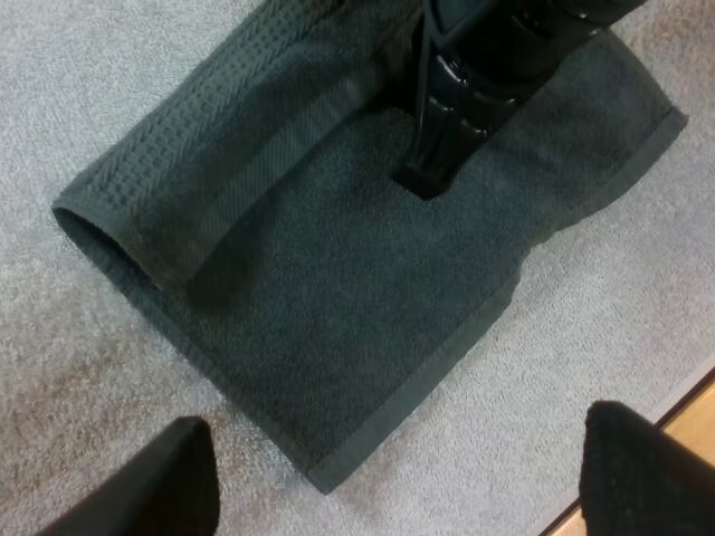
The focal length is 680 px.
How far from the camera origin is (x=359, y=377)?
0.34 m

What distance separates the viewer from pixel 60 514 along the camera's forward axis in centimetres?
32.0

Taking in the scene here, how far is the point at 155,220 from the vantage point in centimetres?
31.6

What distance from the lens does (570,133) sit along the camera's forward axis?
369mm

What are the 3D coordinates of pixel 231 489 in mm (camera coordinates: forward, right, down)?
(330, -67, 101)

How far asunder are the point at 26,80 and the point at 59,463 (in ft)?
0.61

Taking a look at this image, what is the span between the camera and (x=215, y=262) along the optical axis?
338 mm

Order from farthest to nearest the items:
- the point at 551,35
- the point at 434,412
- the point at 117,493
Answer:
the point at 434,412 > the point at 551,35 > the point at 117,493

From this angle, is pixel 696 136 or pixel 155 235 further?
pixel 696 136

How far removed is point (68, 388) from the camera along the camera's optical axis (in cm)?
32.5

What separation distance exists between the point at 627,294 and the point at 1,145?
0.33 meters

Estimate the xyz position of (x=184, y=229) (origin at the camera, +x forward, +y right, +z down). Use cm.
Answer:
(32.7, -8.9, -2.4)

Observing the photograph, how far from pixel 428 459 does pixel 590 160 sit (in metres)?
0.18

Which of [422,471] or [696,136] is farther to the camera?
[696,136]

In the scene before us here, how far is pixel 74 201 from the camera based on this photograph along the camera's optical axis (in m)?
0.30

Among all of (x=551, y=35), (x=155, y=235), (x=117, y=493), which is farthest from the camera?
(x=155, y=235)

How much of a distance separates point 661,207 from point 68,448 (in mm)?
327

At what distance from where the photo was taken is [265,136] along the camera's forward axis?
1.114ft

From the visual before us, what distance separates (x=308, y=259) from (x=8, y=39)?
0.18 m

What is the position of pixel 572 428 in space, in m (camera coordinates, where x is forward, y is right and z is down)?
(0.358, 0.105, 0.077)

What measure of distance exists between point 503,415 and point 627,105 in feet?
0.60

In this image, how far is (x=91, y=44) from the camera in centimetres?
33.8

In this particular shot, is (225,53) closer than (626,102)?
Yes
